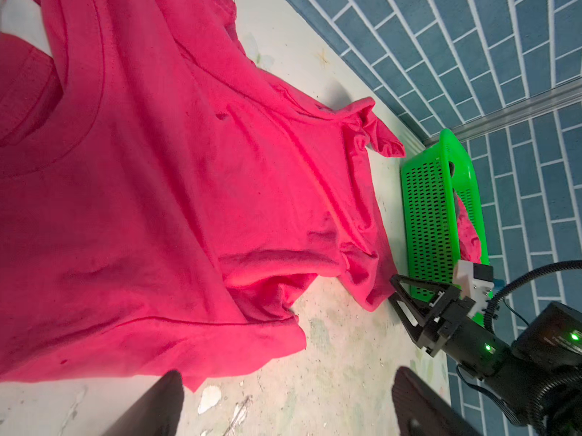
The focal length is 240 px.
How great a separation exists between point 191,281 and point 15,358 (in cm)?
10.0

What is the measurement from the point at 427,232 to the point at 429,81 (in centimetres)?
31.2

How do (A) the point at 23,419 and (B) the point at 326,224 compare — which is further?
(B) the point at 326,224

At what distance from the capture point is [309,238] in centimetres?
30.7

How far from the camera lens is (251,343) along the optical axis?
21.1 cm

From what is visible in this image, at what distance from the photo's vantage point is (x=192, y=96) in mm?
224

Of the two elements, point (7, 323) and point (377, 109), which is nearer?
point (7, 323)

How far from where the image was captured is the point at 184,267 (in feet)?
0.620

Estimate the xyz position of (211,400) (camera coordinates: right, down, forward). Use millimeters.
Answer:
(-68, 145, 195)

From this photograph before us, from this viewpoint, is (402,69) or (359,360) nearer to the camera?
(359,360)

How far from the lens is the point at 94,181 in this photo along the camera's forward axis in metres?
0.166

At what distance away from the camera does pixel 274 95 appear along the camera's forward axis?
0.935 ft

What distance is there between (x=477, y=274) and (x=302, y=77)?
14.05 inches

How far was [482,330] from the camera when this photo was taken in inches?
11.89

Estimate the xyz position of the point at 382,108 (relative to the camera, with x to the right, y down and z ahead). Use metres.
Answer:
(0.198, -0.218, 0.550)

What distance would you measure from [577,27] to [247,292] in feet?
2.231

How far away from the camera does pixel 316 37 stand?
40.6 cm

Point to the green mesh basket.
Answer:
(430, 211)
